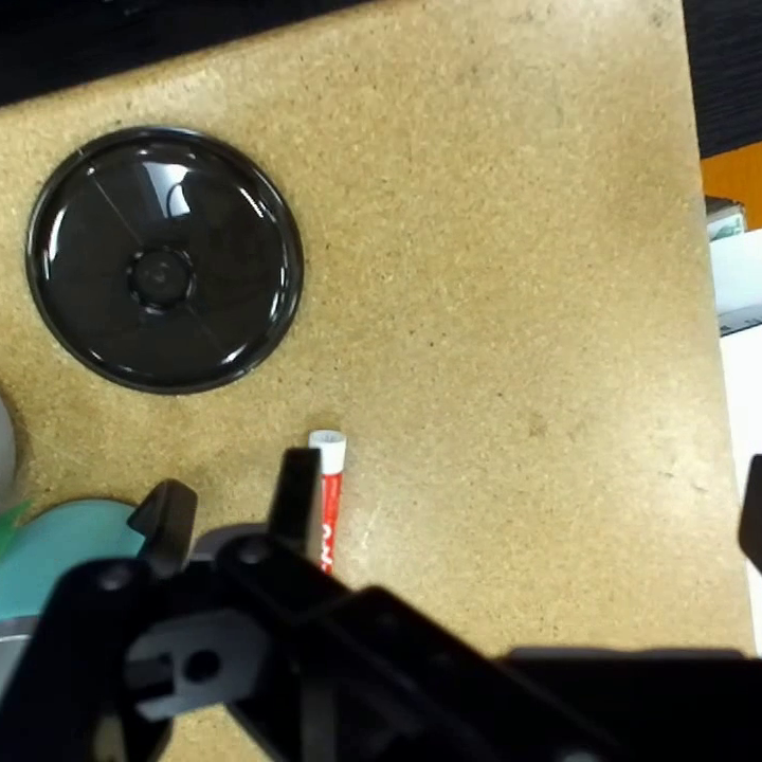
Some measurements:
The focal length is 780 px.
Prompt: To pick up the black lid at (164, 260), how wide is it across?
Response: 12.0 cm

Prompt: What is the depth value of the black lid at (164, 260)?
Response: 34.0 cm

